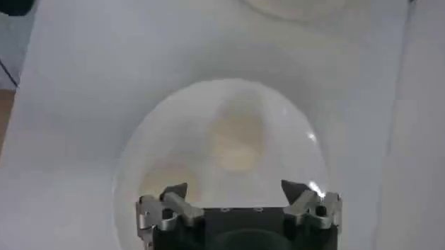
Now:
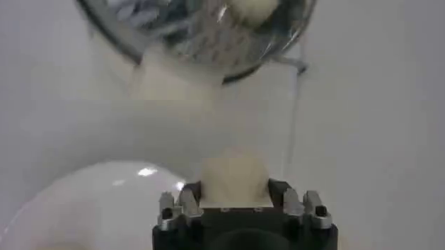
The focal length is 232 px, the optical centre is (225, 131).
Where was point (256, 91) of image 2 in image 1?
[364, 18]
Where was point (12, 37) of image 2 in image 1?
out of view
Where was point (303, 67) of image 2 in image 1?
out of view
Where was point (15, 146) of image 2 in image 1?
[127, 57]
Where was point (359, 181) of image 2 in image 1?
out of view
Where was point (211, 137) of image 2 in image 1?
[319, 66]
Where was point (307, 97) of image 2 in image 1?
[425, 26]
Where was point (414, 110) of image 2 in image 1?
out of view
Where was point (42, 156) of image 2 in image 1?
[153, 71]
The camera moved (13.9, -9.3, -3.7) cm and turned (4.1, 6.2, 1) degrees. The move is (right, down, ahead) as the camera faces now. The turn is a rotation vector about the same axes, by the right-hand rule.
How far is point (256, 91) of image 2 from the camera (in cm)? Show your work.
Same point in image 1: (364, 18)
Lens distortion: small
Without the rotation = (364, 18) rotated by (-4.1, -6.2, -1) degrees = (327, 41)
Parallax in x = 327 − 256 = 71 px
Pixels from centre = 327 − 225 = 102 px
Depth = (focal length × move right − pixels from centre × move ahead) ÷ parallax = (232 × 13.9 − 102 × (-3.7)) ÷ 71 = (3224.8 − (-377.4)) ÷ 71 = 3602.2 ÷ 71 = 50.7 cm
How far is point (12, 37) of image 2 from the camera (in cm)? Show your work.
Same point in image 1: out of view, so can't triangulate
Depth ≈ 33.6 cm
